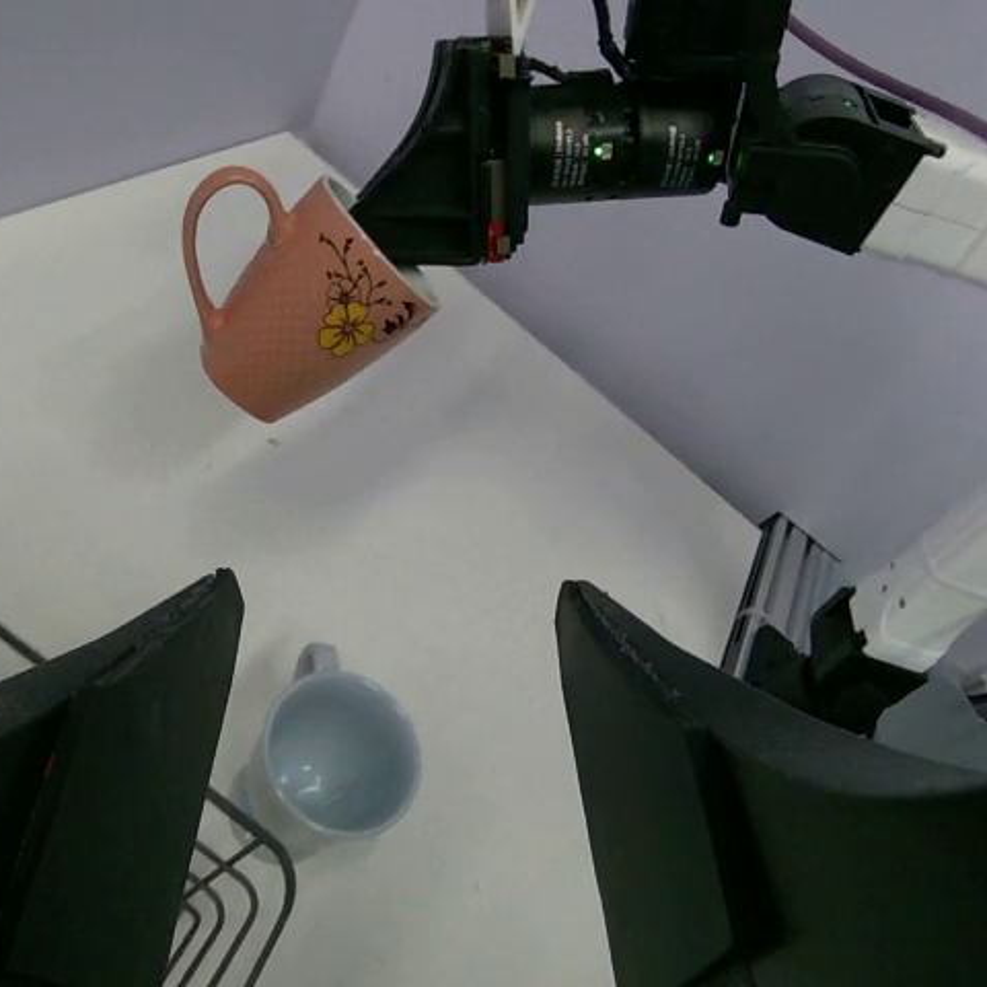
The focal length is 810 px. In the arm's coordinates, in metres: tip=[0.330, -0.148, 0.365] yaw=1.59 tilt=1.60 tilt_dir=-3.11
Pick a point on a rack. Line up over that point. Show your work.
Rack: pixel (231, 926)
Where the gripper would land: (106, 960)
Offset right in the image ~ 0.059 m
Offset up in the image ~ 0.022 m
Image right, in the arm's axes = (cos(yaw), sin(yaw)) = (cos(1.59), sin(1.59)) = (-0.019, 1.000)
Image up, in the arm's axes = (-sin(yaw), cos(yaw)) = (-1.000, -0.019)
Move = offset right * image right + offset up * image up = 0.059 * (-0.019, 1.000) + 0.022 * (-1.000, -0.019) = (-0.023, 0.059) m
New position = tip + move = (0.330, -0.148) + (-0.023, 0.059) = (0.307, -0.089) m
Distance to move = sqrt((-0.023)**2 + 0.059**2) = 0.063 m
Lined up before moving (within 0.02 m)? 0.063 >= 0.02, so no
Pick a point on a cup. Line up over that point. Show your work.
Cup: pixel (317, 307)
Where the gripper would land: (106, 960)
Offset right in the image ~ -0.003 m
Offset up in the image ~ 0.209 m
Image right, in the arm's axes = (cos(yaw), sin(yaw)) = (cos(1.59), sin(1.59)) = (-0.019, 1.000)
Image up, in the arm's axes = (-sin(yaw), cos(yaw)) = (-1.000, -0.019)
Move = offset right * image right + offset up * image up = -0.003 * (-0.019, 1.000) + 0.209 * (-1.000, -0.019) = (-0.209, -0.007) m
New position = tip + move = (0.330, -0.148) + (-0.209, -0.007) = (0.121, -0.155) m
Distance to move = sqrt((-0.209)**2 + (-0.007)**2) = 0.209 m
Lined up before moving (within 0.02 m)? 0.209 >= 0.02, so no
